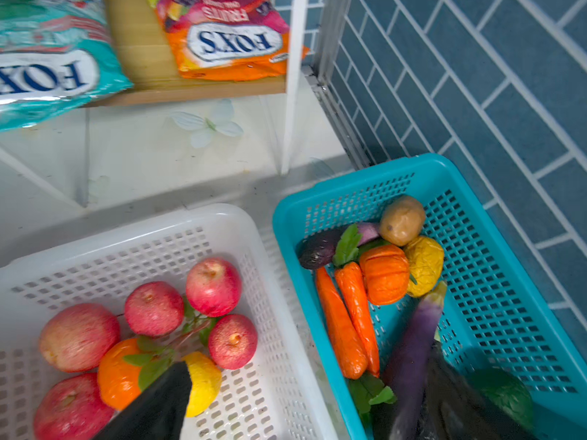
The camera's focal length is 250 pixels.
### The spot at (x=535, y=84) is how far from the camera (cm)?
23.7 centimetres

### The spot at (x=507, y=132) and the spot at (x=535, y=84): distance (cm)?
4.7 centimetres

### how far apart the spot at (x=338, y=377) and the spot at (x=45, y=368)
Measure in cm.
28.9 centimetres

### Need depth of the spot at (x=162, y=137) from the camera. Measure in cm.
41.7 centimetres

